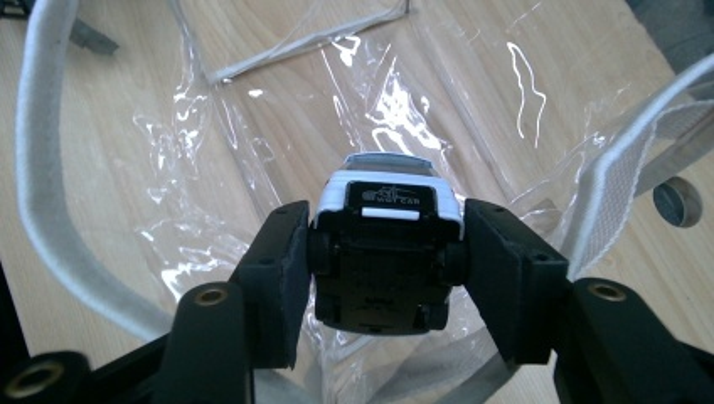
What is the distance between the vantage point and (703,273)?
1.027 ft

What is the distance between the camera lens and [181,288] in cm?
26.1

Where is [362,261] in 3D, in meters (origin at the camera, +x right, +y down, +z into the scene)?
(0.002, 0.016, 0.096)

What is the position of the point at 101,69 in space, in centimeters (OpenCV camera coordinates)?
(-20.7, -10.7, 29.5)

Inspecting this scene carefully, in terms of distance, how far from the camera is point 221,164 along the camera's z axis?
287 millimetres

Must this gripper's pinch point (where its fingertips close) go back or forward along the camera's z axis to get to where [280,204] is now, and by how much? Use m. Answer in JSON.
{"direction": "forward", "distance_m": 0.172}

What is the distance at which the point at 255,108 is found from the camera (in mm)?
302

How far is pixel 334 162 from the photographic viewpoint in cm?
29.7

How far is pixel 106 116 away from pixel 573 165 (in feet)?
1.28

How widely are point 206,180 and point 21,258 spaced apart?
13.4 centimetres

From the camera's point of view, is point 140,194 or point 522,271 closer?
point 522,271

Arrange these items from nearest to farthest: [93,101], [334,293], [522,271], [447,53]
[522,271]
[334,293]
[93,101]
[447,53]

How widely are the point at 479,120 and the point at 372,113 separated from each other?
95mm

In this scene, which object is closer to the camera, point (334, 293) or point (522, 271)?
point (522, 271)

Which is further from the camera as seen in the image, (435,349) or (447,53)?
(447,53)

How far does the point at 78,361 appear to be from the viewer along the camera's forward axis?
0.178ft

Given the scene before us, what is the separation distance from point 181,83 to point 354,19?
0.16 metres

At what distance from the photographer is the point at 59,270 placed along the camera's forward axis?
80 millimetres

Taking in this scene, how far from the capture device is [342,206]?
97 mm

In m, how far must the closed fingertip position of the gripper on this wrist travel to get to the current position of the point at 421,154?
0.21

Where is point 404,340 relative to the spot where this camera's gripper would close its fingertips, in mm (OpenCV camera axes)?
(27, 97, 158)

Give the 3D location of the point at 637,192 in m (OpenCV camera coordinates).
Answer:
(0.141, -0.004, 0.182)

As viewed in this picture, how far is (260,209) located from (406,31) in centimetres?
21.0

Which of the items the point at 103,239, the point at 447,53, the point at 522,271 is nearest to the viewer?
the point at 522,271

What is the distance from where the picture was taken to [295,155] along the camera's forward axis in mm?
295

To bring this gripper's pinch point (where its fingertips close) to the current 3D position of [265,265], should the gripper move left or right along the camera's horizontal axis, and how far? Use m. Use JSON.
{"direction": "left", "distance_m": 0.027}
